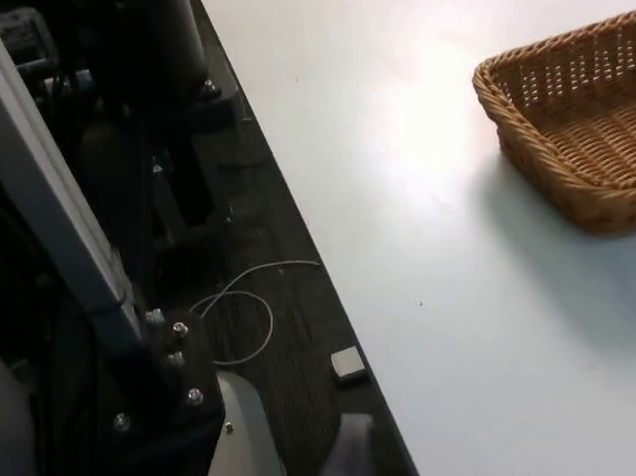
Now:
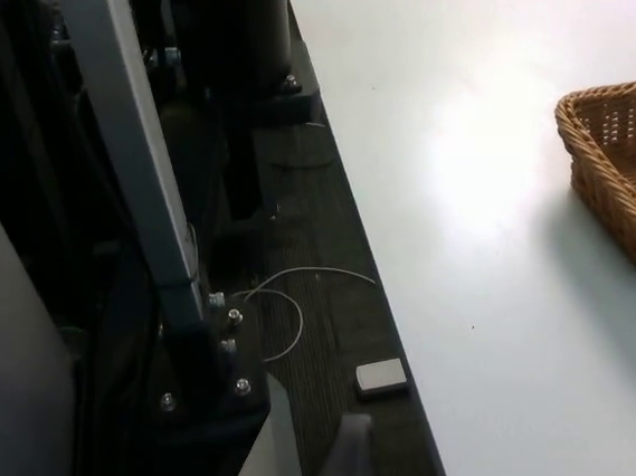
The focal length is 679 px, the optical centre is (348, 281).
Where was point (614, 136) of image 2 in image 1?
[535, 96]
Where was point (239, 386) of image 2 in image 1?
[191, 396]
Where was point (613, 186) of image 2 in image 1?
[534, 147]
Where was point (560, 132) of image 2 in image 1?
[480, 100]
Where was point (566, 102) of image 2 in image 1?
[481, 69]
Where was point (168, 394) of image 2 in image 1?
[120, 415]
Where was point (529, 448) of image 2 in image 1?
[485, 413]
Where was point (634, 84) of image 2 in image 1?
[546, 42]
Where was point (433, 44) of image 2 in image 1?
[351, 27]
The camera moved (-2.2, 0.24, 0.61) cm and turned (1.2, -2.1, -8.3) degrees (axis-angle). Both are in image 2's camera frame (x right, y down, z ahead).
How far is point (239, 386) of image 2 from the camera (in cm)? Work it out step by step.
Same point in image 1: (191, 396)
Lens distortion: small
With the camera's turn undone = (191, 396) rotated by (-1.2, 2.1, 8.3) degrees = (201, 388)
Disparity in x = 201 − 239 = -38 px
Pixels from centre = 201 − 348 = -147 px
Depth = (focal length × move right − pixels from centre × move ahead) ÷ disparity = (679 × (-2.2) − (-147) × 0.61) ÷ (-38) = (-1493.8 − (-89.67)) ÷ (-38) = -1404.13 ÷ (-38) = 37.0 cm
